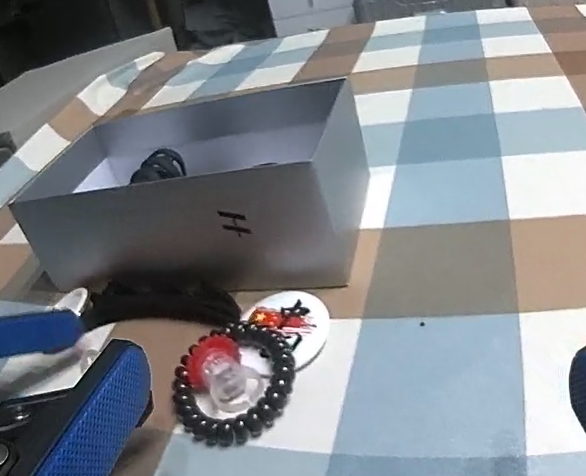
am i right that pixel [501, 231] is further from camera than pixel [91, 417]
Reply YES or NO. YES
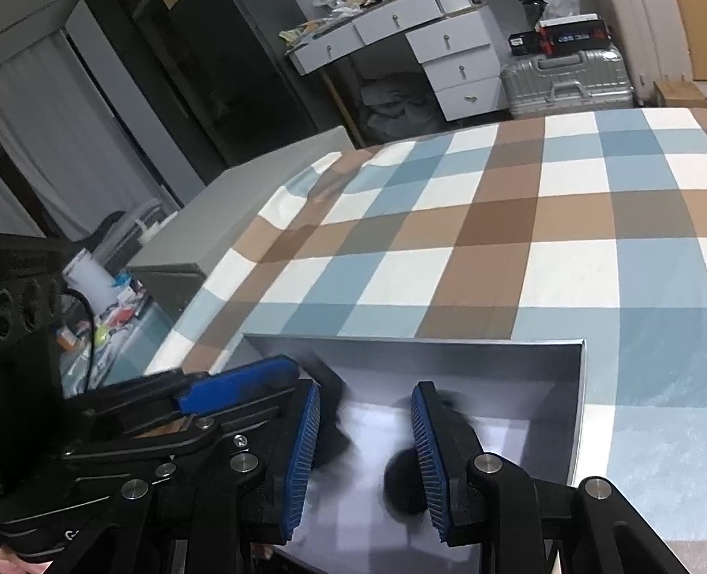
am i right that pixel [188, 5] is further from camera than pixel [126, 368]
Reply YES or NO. YES
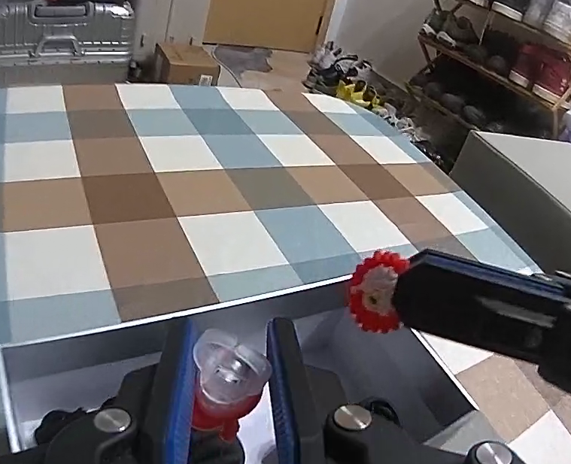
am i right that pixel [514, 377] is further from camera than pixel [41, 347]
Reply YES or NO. YES
